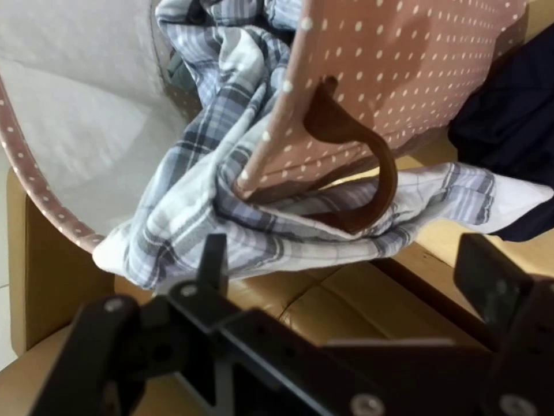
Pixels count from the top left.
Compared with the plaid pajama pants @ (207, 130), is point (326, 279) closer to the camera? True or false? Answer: false
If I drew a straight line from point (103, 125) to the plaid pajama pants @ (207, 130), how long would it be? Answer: ~198 mm
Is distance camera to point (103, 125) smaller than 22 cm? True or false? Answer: false
